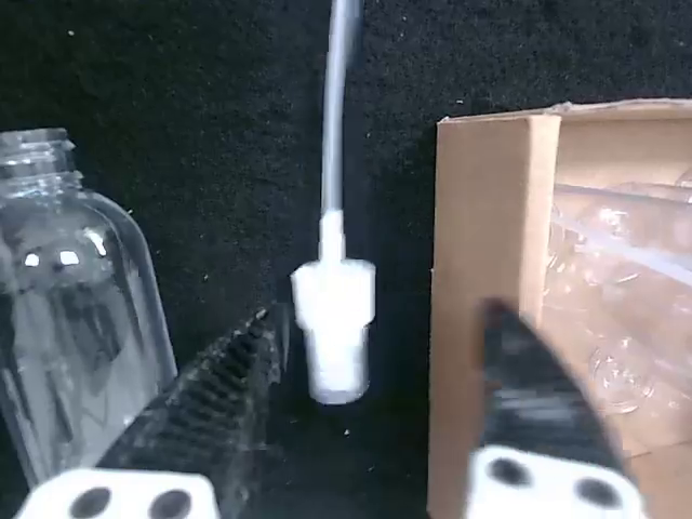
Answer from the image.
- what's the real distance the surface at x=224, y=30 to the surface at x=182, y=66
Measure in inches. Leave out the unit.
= 0.6
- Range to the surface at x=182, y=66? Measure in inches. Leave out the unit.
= 5.5
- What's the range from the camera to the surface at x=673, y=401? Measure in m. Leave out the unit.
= 0.223
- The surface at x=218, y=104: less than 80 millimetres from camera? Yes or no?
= No
